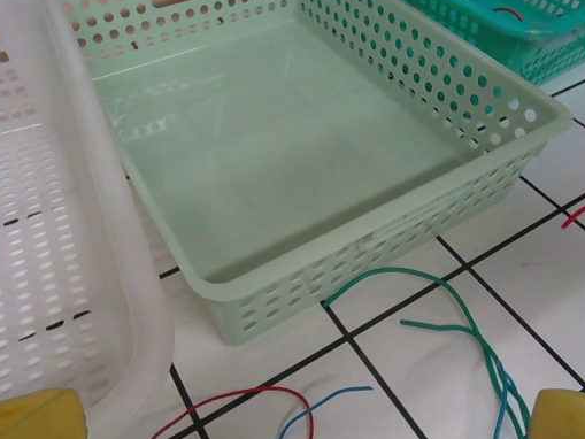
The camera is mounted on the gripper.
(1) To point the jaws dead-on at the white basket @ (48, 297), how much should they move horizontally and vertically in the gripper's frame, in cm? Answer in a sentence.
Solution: Aligning the claw with the white basket @ (48, 297) in the tool frame takes 16.2 cm to the left and 8.4 cm down.
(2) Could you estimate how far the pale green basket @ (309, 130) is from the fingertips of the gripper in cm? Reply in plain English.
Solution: Distance from the fingertips to the pale green basket @ (309, 130): 32.2 cm.
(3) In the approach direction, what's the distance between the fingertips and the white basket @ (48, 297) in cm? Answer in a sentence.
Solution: In the pointing direction, the distance still to close between the jaws and the white basket @ (48, 297) is 17.2 cm.
